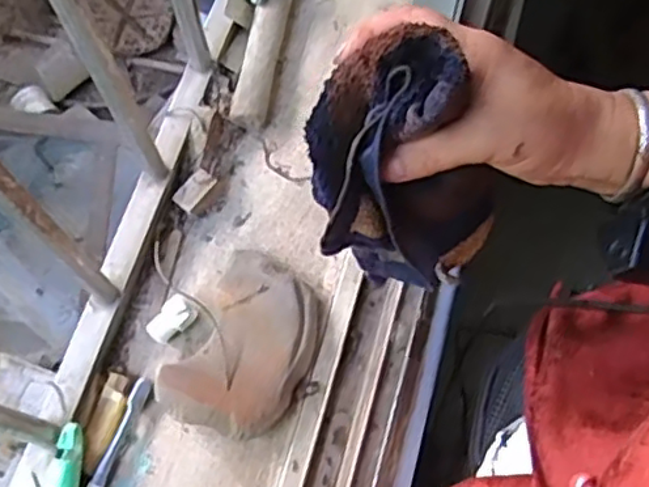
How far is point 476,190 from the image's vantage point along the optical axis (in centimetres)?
37.9

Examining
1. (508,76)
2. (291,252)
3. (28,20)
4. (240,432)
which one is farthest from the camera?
(28,20)

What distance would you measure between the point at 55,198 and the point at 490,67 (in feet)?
6.827

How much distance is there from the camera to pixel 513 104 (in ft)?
1.112

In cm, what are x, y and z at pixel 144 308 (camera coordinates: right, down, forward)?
(-15.4, 5.5, 63.0)

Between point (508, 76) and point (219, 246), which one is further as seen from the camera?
point (219, 246)

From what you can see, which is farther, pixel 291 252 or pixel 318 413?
pixel 291 252

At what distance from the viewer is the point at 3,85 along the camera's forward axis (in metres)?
2.400

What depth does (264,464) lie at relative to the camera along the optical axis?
1.845 ft

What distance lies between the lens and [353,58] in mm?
356

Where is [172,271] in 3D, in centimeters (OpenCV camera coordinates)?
(-13.3, 2.5, 64.2)

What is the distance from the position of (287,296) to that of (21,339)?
1.646m

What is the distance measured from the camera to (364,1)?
0.721m

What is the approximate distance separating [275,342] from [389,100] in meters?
0.274

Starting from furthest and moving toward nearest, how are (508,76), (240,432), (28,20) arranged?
(28,20)
(240,432)
(508,76)

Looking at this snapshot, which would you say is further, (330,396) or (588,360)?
(330,396)

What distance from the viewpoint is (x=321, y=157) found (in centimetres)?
39.2

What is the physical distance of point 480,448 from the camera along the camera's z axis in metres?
0.481

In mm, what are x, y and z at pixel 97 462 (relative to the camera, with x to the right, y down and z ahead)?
(-178, 171, 577)

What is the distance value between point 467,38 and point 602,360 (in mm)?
193

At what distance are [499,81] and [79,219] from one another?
209.2 cm

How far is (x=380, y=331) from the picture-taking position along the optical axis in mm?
578

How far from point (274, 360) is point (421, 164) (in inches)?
10.45
